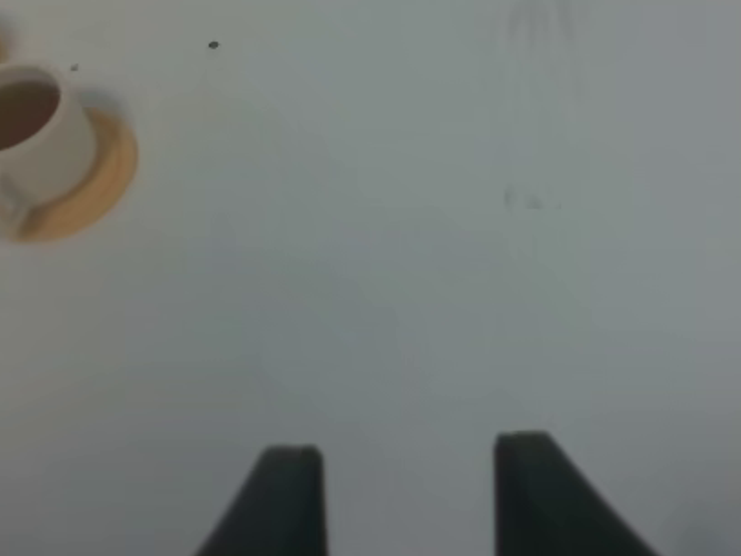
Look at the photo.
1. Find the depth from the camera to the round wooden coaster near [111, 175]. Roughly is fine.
19 inches
